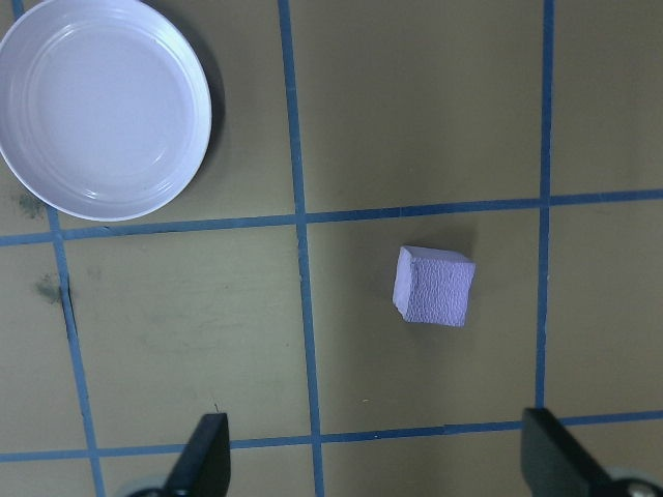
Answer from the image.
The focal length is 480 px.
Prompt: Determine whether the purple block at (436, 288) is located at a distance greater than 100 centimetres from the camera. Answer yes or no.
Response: no

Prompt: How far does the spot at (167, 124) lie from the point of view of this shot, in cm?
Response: 45.0 centimetres or so.

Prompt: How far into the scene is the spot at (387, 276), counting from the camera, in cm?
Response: Its depth is about 48.4 centimetres.

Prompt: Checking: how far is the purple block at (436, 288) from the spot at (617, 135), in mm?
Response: Looks like 236 millimetres.

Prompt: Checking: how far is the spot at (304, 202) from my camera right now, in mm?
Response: About 468 millimetres.

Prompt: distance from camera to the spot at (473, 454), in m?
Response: Maybe 0.523 metres.

